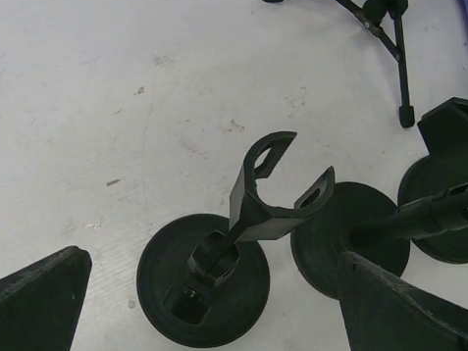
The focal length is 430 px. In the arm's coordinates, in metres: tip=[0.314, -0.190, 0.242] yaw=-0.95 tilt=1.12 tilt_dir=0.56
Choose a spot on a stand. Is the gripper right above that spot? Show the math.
Stand: pixel (202, 266)
Where the gripper would land: (201, 270)
Offset right in the picture ~ 0.000 m
Offset up in the picture ~ 0.002 m
Picture right, in the arm's axes = (cos(yaw), sin(yaw)) = (cos(-0.95), sin(-0.95)) = (0.582, -0.813)
Picture up, in the arm's axes = (-sin(yaw), cos(yaw)) = (0.813, 0.582)
Move = offset right * picture right + offset up * picture up = 0.000 * (0.582, -0.813) + 0.002 * (0.813, 0.582) = (0.002, 0.001) m
New position = tip + move = (0.314, -0.190) + (0.002, 0.001) = (0.316, -0.189) m
Distance to move = sqrt(0.002**2 + 0.001**2) = 0.002 m
Lined up (within 0.02 m)? 0.002 < 0.02, so yes
